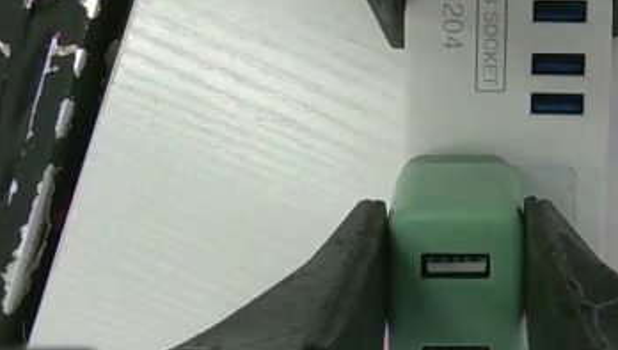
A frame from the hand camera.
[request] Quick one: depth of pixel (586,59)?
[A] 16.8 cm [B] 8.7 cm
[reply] A
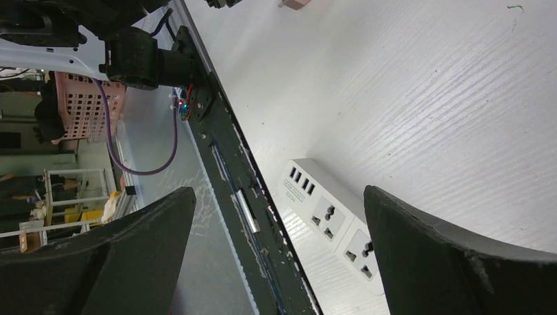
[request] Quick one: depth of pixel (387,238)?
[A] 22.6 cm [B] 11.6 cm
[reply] B
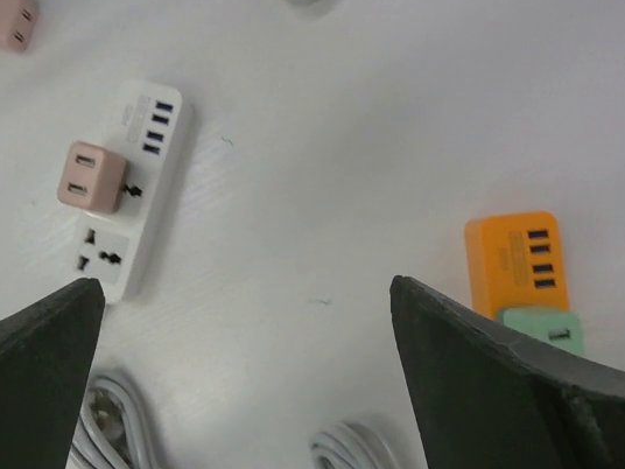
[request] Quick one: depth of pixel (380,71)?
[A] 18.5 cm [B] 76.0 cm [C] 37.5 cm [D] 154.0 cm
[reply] C
